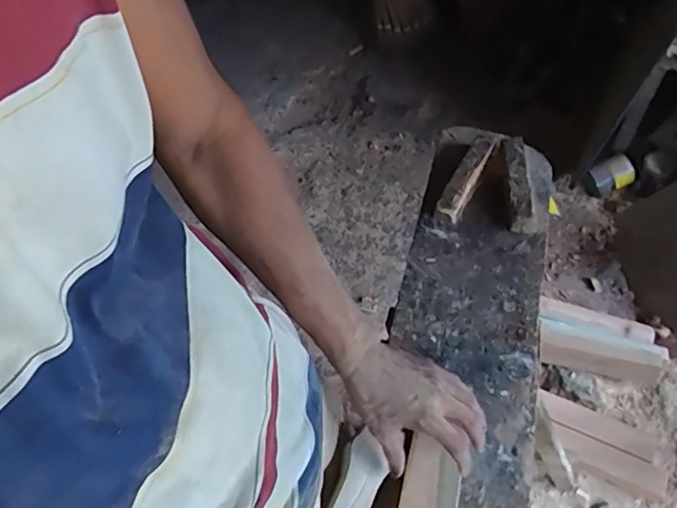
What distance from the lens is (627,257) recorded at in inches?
62.20

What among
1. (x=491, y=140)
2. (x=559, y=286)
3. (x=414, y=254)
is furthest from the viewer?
(x=559, y=286)

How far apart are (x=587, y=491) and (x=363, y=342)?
0.986m

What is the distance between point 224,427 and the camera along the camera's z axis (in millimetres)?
307

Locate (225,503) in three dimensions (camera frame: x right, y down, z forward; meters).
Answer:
(-0.065, 0.145, 0.311)

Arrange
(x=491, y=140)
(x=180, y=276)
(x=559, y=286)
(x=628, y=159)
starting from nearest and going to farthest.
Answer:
(x=180, y=276) → (x=491, y=140) → (x=559, y=286) → (x=628, y=159)

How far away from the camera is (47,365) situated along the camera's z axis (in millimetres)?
227

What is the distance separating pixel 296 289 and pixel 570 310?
114.5 centimetres

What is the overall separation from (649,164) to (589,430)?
2.862ft

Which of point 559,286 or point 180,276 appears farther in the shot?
point 559,286

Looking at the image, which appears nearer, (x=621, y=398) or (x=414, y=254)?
(x=414, y=254)

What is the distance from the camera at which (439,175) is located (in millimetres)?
946

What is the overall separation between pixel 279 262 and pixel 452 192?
0.476m

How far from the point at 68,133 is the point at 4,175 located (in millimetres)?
37

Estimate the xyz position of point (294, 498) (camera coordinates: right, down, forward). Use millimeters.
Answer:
(-35, 198, 431)

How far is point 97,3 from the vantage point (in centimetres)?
23.5

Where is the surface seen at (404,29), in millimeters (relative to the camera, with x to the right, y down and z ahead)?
(250, -846, 2019)

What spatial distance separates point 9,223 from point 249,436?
191 millimetres

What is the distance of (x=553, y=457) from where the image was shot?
41.16 inches

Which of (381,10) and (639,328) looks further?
(381,10)

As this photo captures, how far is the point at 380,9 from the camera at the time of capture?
203.0 centimetres

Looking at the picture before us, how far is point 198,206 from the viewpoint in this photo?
45.6 cm

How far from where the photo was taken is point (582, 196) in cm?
167.8
